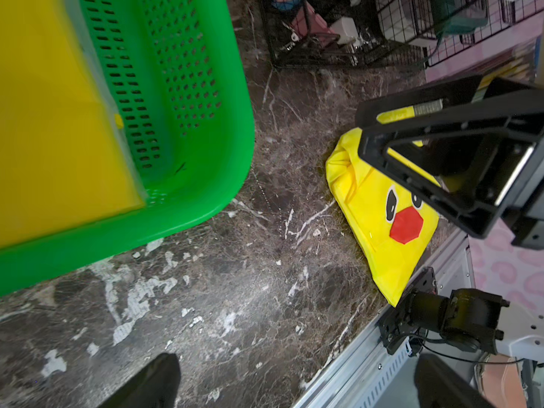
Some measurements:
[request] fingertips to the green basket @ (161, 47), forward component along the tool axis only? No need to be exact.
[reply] Approximately 19 cm.
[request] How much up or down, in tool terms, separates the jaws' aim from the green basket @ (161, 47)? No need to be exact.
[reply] Go 12 cm up.
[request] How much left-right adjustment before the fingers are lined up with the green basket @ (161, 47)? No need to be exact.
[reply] Something like 12 cm left.
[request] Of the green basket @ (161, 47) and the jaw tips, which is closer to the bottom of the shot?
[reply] The jaw tips are nearer the bottom of the shot than the green basket @ (161, 47).
